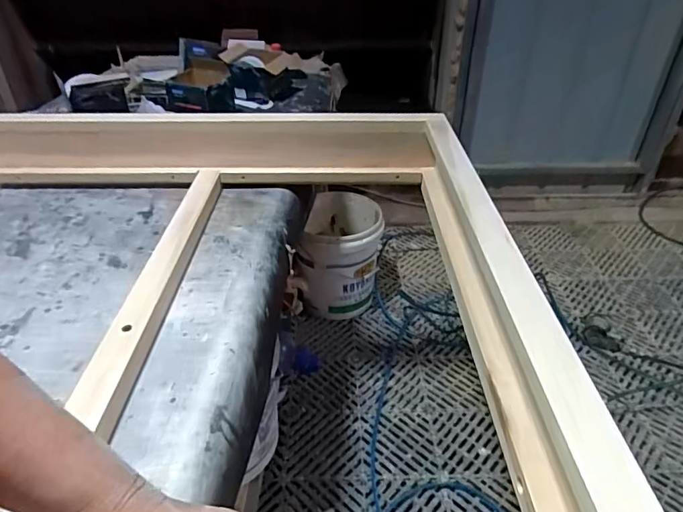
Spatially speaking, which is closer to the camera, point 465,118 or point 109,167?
point 109,167

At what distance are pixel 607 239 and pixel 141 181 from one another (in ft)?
6.00

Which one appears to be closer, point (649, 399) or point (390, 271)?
point (649, 399)

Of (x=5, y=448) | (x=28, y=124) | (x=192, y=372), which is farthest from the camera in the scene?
(x=28, y=124)

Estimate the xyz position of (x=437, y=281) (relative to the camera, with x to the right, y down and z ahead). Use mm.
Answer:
(361, 97, 1774)

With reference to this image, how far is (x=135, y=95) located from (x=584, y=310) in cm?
164.4

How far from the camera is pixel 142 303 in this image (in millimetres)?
637

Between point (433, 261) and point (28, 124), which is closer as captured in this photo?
point (28, 124)

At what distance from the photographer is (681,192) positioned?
7.181ft

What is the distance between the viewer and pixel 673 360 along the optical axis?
1468mm

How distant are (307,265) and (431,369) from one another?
0.50 m

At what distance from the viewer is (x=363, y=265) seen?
151.1 centimetres

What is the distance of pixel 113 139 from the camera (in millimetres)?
967

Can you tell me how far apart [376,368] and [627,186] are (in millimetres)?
1544

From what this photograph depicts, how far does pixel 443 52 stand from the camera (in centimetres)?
193.2

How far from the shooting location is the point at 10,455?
0.26 metres

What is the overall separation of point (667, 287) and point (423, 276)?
2.936 feet

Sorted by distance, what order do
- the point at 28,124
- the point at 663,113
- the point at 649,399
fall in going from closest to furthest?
the point at 28,124, the point at 649,399, the point at 663,113

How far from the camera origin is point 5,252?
809 millimetres

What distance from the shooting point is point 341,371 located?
145.2cm

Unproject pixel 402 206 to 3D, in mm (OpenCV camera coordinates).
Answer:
(281, -229, 2190)

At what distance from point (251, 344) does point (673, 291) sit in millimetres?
1713

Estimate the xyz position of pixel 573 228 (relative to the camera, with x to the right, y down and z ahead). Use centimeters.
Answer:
(99.6, -12.0, 203.0)
